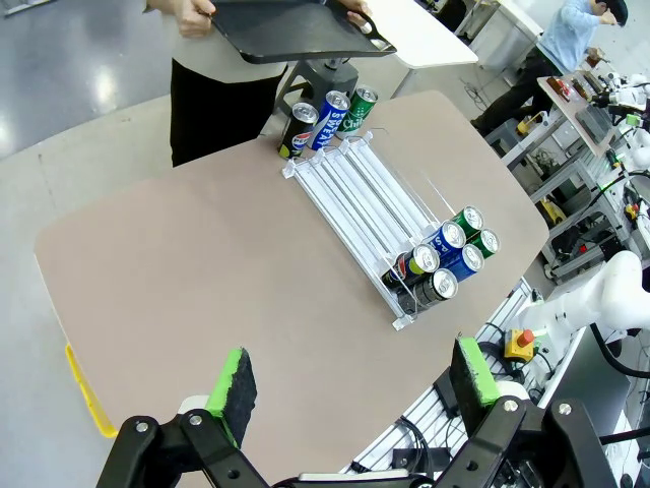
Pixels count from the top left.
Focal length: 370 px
[INFO] more distant: the point at column 517, row 144 or the point at column 342, row 208: The point at column 517, row 144
[INFO] further back: the point at column 175, row 272 or the point at column 75, row 125: The point at column 75, row 125
[INFO] closer: the point at column 594, row 474 or the point at column 181, row 281: The point at column 594, row 474
[INFO] camera range to the point at column 134, row 125: 1610 mm
